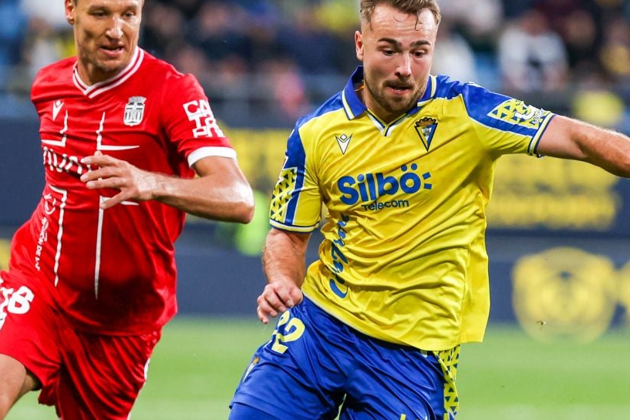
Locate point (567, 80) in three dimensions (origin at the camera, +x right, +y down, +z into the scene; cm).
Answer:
(306, -157, 4164)

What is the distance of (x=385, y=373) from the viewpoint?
11.5 m

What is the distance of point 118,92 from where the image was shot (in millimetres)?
12033

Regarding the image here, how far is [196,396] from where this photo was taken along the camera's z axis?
28.4m

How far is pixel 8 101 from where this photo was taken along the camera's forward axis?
3966 cm

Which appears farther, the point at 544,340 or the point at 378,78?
the point at 544,340

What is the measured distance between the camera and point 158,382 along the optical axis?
1182 inches

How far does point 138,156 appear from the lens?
12.0 m

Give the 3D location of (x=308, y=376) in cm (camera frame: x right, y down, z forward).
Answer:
(-2, 56, 1143)

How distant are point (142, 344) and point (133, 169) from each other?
1926mm

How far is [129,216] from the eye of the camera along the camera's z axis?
473 inches

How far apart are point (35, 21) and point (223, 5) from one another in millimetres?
2773

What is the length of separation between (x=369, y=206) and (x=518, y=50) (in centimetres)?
3015

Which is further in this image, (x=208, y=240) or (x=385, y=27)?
(x=208, y=240)

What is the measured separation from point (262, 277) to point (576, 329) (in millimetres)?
3719

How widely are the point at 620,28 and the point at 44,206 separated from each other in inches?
1208

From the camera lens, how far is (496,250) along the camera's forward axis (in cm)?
3973

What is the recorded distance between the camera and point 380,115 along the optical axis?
38.7ft

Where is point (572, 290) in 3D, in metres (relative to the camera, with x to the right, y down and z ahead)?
(2.99, 0.93, 39.78)

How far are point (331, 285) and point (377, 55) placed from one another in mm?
879

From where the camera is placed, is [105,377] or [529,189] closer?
[105,377]
